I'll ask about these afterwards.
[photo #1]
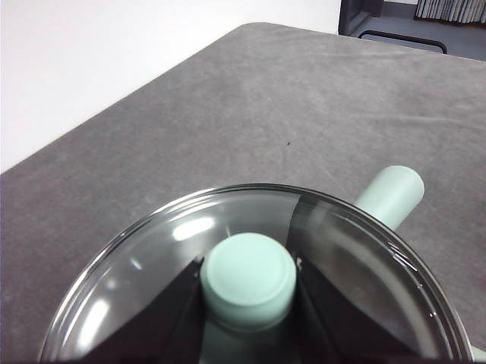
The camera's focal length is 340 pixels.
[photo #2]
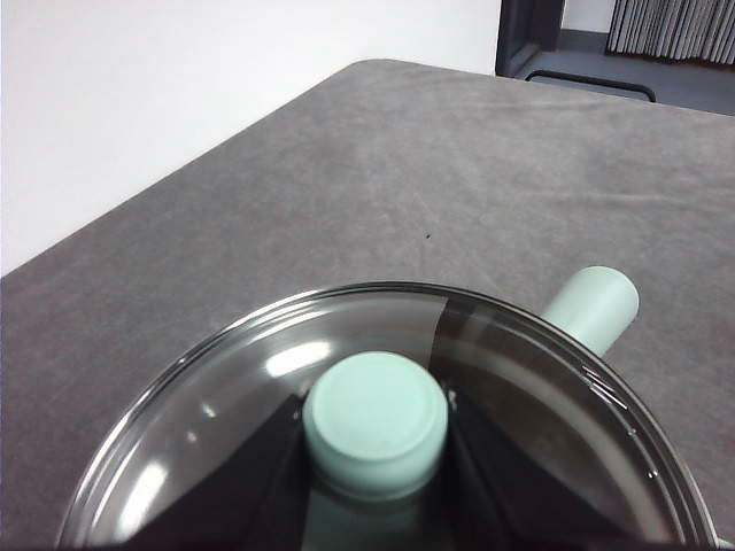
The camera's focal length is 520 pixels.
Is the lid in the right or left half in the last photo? Right
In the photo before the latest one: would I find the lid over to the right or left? Right
